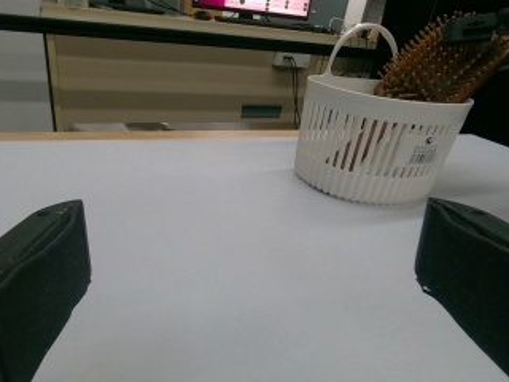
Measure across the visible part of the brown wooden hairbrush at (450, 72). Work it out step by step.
True size ≈ 7.7 cm
Edge pixels: (416, 37), (472, 94)
Size in pixels = √((472 - 416)² + (94 - 37)²) = 80 px
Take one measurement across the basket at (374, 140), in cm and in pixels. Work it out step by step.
True size ≈ 14.5 cm
Edge pixels: (307, 87), (446, 154)
Size in pixels = √((446 - 307)² + (154 - 87)²) = 154 px
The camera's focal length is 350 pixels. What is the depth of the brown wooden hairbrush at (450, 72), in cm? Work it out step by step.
Depth = focal length × true size / size in pixels = 350 × 7.7 / 80 = 33.7 cm
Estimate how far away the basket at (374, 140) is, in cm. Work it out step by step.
Depth = focal length × true size / size in pixels = 350 × 14.5 / 154 = 33.0 cm
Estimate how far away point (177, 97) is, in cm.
147.0
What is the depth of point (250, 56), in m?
1.492
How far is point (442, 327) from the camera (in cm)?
20.1
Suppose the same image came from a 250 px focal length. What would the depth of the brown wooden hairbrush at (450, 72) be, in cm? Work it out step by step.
Depth = focal length × true size / size in pixels = 250 × 7.7 / 80 = 24.1 cm
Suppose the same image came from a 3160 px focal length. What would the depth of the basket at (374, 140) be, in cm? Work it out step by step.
Depth = focal length × true size / size in pixels = 3160 × 14.5 / 154 = 297.5 cm
